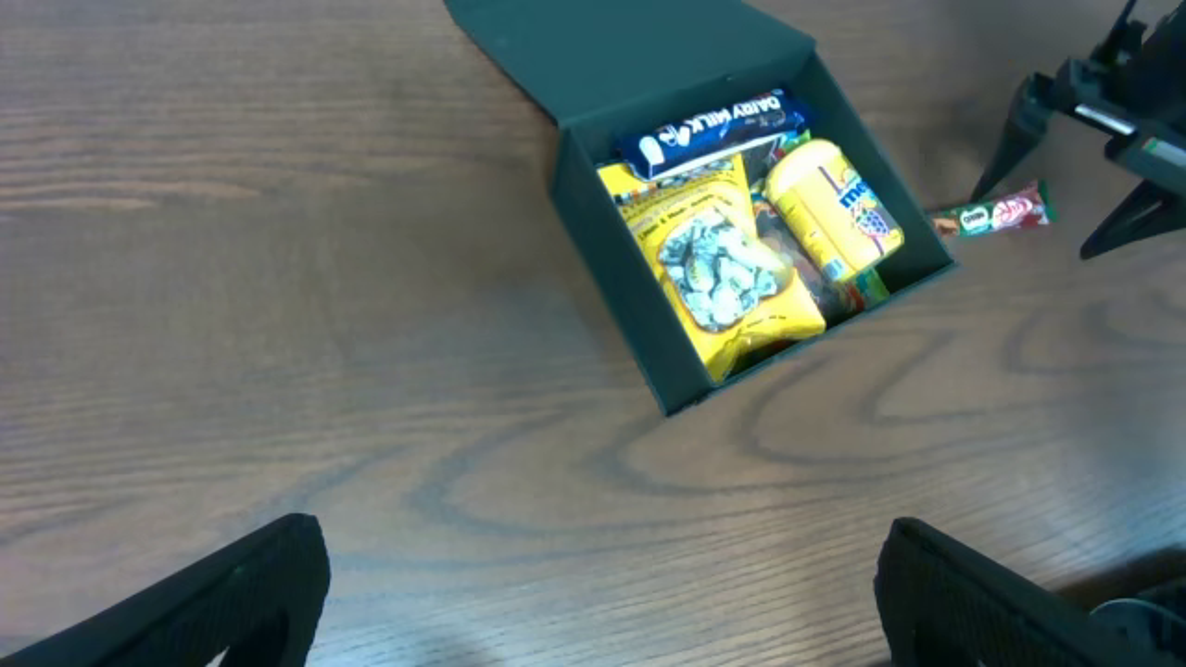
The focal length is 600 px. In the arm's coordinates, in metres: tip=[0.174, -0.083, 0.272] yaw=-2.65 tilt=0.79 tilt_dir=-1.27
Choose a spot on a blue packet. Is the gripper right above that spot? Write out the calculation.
Blue packet: at (664, 151)
Spot straight below the gripper: (502, 535)
Offset right in the picture: about 0.089 m
Offset up in the picture: about 0.245 m
Picture right, in the arm's axes = (cos(yaw), sin(yaw)) = (cos(-2.65), sin(-2.65)) = (-0.882, -0.472)
Picture up, in the arm's axes = (-sin(yaw), cos(yaw)) = (0.472, -0.882)
Move = offset right * picture right + offset up * picture up = 0.089 * (-0.882, -0.472) + 0.245 * (0.472, -0.882) = (0.037, -0.258) m
Target = tip + move = (0.174, -0.083) + (0.037, -0.258) = (0.211, -0.341) m
Length of the move = sqrt(0.037^2 + (-0.258)^2) = 0.261 m
Lined up (within 0.02 m)? 0.261 >= 0.02, so no
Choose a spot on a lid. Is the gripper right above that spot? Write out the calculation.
Lid: at (595, 54)
Spot straight below the gripper: (502, 535)
Offset right in the picture: about 0.049 m
Offset up in the picture: about 0.354 m
Picture right, in the arm's axes = (cos(yaw), sin(yaw)) = (cos(-2.65), sin(-2.65)) = (-0.882, -0.472)
Picture up, in the arm's axes = (-sin(yaw), cos(yaw)) = (0.472, -0.882)
Move = offset right * picture right + offset up * picture up = 0.049 * (-0.882, -0.472) + 0.354 * (0.472, -0.882) = (0.124, -0.335) m
Target = tip + move = (0.174, -0.083) + (0.124, -0.335) = (0.298, -0.418) m
Length of the move = sqrt(0.124^2 + (-0.335)^2) = 0.357 m
Lined up (within 0.02 m)? 0.357 >= 0.02, so no
